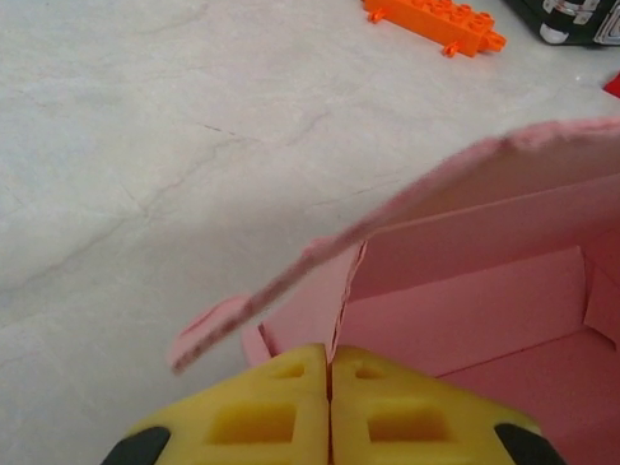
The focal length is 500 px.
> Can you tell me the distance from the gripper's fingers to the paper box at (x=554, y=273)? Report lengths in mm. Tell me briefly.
Close to 139 millimeters.
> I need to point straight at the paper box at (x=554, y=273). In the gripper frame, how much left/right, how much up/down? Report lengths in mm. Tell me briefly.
Go 91 millimeters right and 46 millimeters down.
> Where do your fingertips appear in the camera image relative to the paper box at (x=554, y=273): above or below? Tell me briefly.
In the camera image, the fingertips are below the paper box at (x=554, y=273).
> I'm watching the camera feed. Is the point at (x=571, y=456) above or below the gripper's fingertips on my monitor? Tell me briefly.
The point at (x=571, y=456) appears below the gripper's fingertips in the picture.
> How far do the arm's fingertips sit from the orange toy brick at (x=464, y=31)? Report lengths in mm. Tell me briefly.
That's about 323 millimeters.
